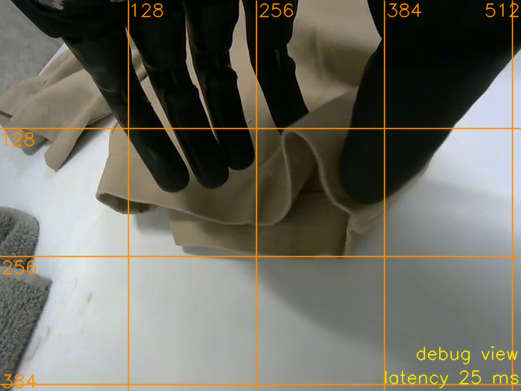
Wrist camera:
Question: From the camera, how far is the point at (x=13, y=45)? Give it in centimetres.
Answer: Roughly 58.7 centimetres

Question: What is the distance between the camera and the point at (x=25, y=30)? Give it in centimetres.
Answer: Roughly 59.2 centimetres

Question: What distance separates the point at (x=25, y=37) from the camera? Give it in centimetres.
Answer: Roughly 59.5 centimetres

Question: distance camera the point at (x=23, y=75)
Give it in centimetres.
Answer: Roughly 60.8 centimetres

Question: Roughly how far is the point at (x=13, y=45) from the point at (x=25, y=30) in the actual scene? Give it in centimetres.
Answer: Roughly 3.5 centimetres

